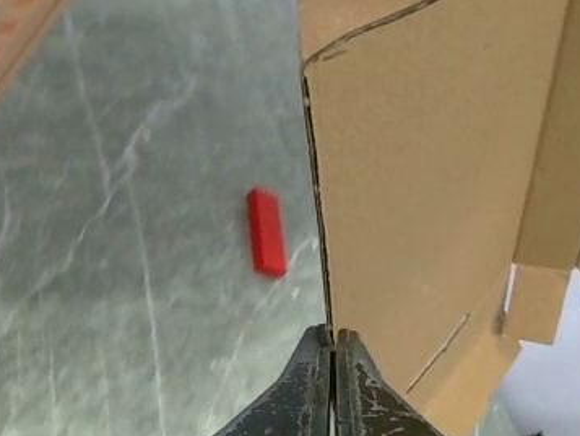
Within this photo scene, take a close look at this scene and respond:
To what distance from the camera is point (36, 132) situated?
47.9cm

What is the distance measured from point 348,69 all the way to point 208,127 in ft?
1.638

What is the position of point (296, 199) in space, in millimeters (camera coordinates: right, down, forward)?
(8, -19, 661)

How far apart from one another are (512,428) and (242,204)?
43.9cm

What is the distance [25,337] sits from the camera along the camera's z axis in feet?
1.295

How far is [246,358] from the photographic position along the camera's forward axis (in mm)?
506

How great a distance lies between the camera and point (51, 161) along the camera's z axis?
0.474m

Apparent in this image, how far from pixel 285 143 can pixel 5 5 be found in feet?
1.410

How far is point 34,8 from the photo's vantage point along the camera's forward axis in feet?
0.991

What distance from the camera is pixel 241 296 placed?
0.536m

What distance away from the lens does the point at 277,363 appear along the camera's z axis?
525mm

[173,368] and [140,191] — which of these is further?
[140,191]

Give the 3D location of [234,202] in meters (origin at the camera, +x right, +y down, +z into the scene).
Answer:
(-0.050, -0.013, 0.592)

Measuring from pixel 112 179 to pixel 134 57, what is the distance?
0.476 feet

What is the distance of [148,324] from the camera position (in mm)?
460

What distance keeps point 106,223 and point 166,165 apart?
0.308 feet

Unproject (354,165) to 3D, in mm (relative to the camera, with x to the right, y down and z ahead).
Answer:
(15, -12, 142)

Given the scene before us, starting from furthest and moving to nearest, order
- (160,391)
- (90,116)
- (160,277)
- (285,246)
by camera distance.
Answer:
(285,246) > (90,116) > (160,277) > (160,391)

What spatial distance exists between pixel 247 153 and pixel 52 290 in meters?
0.269

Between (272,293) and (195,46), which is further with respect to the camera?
(195,46)

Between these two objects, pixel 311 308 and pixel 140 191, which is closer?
pixel 140 191

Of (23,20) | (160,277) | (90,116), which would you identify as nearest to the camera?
(23,20)

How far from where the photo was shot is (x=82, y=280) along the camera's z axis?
0.441 m
